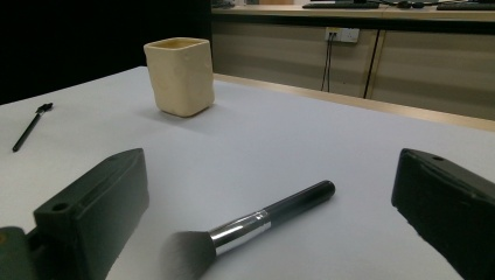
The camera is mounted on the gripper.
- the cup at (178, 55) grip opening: 9.7 centimeters.
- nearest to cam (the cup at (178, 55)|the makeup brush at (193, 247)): The makeup brush.
